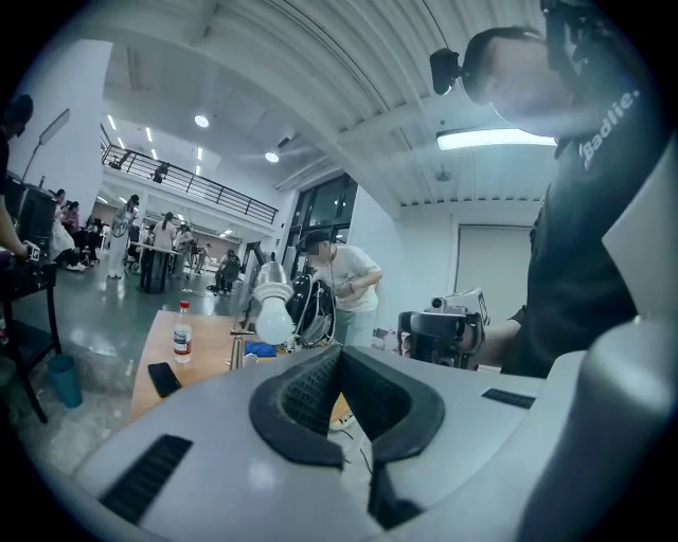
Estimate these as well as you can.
What distance is the spot at x=259, y=255 from the camera at? Give it in metres. Leave out the unit.
=> 0.9
What distance is the spot at x=392, y=169 from the camera at? Give it in metres. Leave out the unit.
=> 2.0
What distance is the spot at x=300, y=167 from the camera at? Give it in metres. Leave out the unit.
=> 4.8
